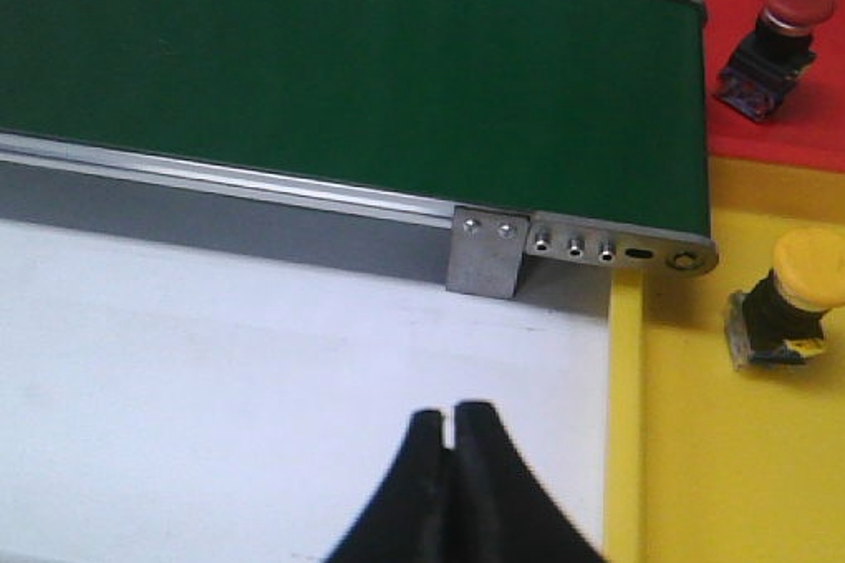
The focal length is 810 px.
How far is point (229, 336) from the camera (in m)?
0.384
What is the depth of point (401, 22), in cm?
40.5
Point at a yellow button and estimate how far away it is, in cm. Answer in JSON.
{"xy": [820, 270], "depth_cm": 33.1}
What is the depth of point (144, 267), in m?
0.403
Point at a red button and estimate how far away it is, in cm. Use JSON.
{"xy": [799, 0], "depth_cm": 41.9}
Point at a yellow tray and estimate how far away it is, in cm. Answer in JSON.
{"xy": [794, 510], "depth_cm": 35.0}
